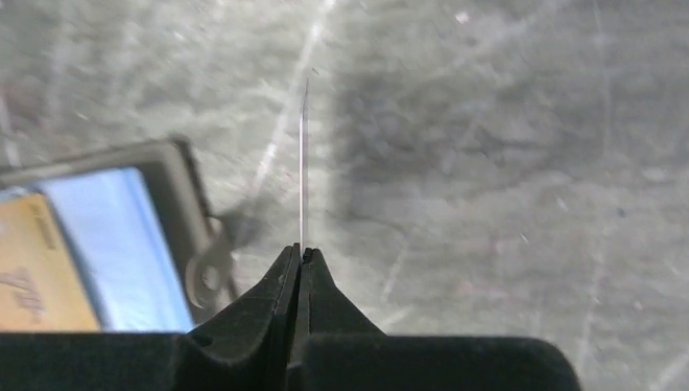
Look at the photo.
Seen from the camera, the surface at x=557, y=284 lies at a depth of 21.3 cm.
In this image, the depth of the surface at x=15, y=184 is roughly 21.9 cm.
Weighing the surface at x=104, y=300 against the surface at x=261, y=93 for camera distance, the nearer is the surface at x=261, y=93.
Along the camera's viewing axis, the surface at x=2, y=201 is 21.0 cm out.
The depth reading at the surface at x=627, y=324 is 21.7 cm.
